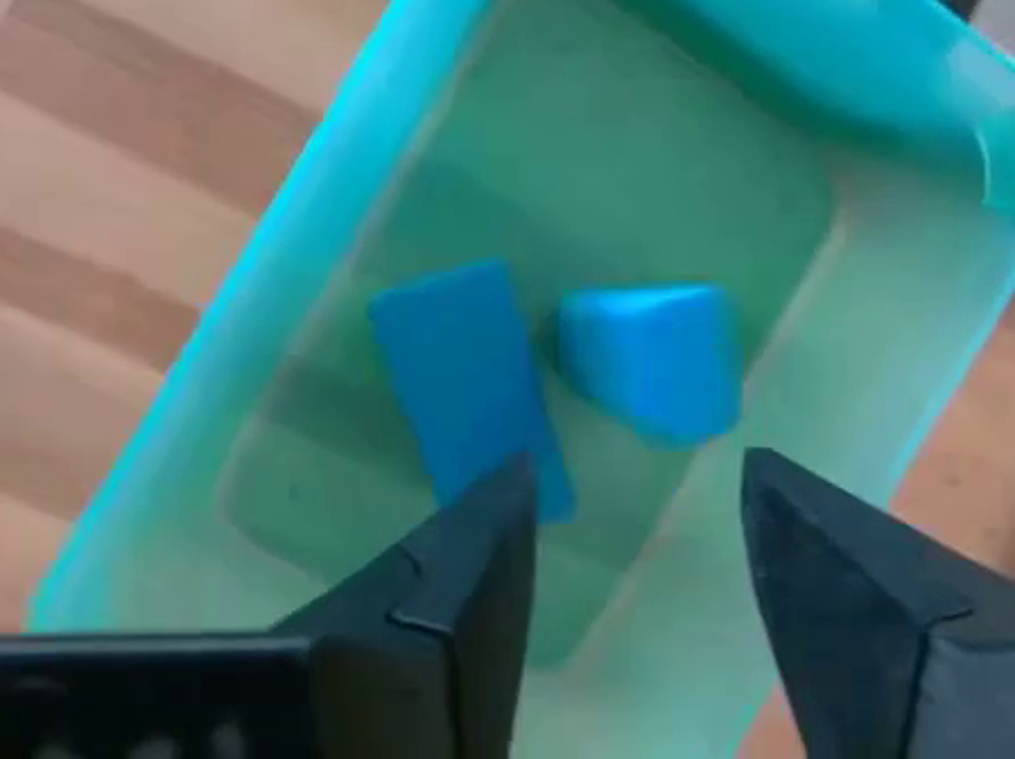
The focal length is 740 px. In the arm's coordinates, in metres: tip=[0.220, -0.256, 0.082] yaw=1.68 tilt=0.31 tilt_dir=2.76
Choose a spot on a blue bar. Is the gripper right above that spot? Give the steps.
Blue bar: pixel (473, 398)
Spot straight below the gripper: (561, 393)
Gap right in the picture ~ -0.025 m
Gap up in the picture ~ 0.004 m
Picture right, in the arm's axes = (cos(yaw), sin(yaw)) = (cos(1.68), sin(1.68)) = (-0.109, 0.994)
Picture up, in the arm's axes = (-sin(yaw), cos(yaw)) = (-0.994, -0.109)
Move = gap right * picture right + gap up * picture up = -0.025 * (-0.109, 0.994) + 0.004 * (-0.994, -0.109) = (-0.001, -0.025) m
Target = tip + move = (0.220, -0.256) + (-0.001, -0.025) = (0.219, -0.281) m
Length of the move = sqrt((-0.001)**2 + (-0.025)**2) = 0.025 m
Lined up (within 0.02 m)? 0.025 >= 0.02, so no
